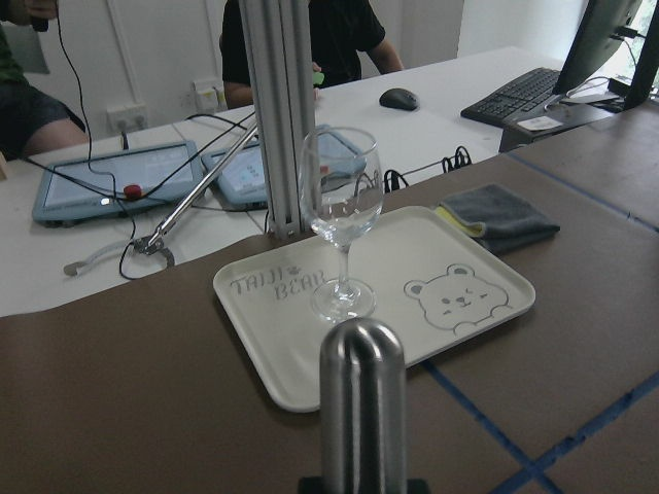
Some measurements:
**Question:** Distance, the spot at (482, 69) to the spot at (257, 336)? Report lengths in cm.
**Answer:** 95.6

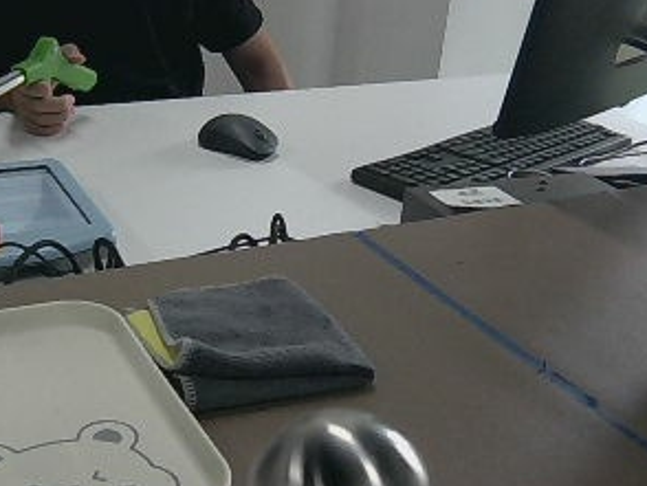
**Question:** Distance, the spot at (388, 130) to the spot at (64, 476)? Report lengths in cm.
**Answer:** 100.8

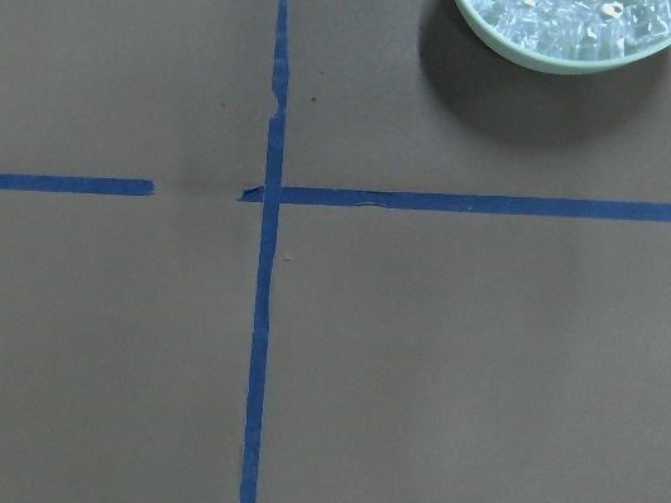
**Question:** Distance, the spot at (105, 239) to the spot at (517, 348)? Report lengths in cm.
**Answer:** 24.7

